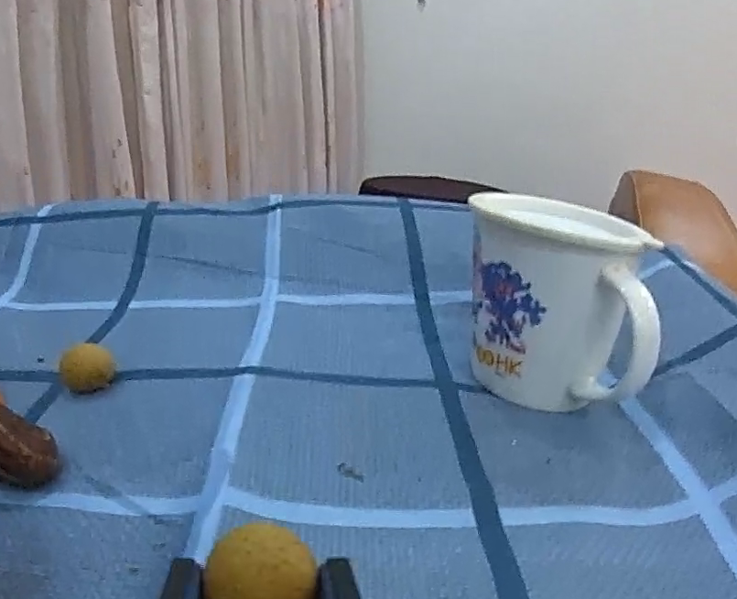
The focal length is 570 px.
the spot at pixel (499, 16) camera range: 88.5 inches.
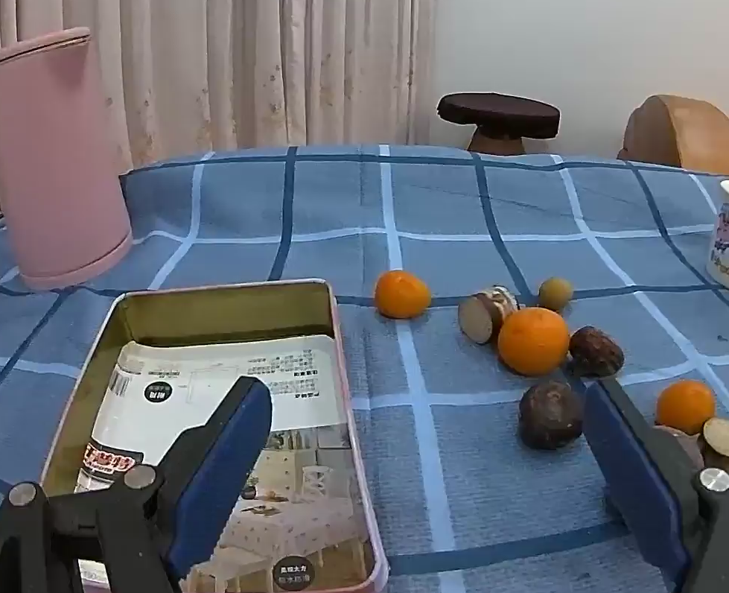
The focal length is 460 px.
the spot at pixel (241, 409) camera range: 4.2 inches.
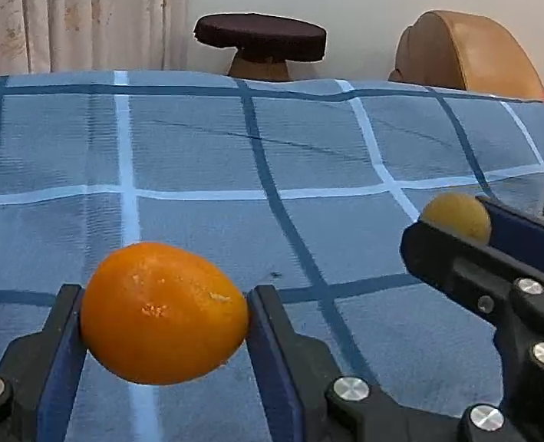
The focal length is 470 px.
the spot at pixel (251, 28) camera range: 78.5 inches.
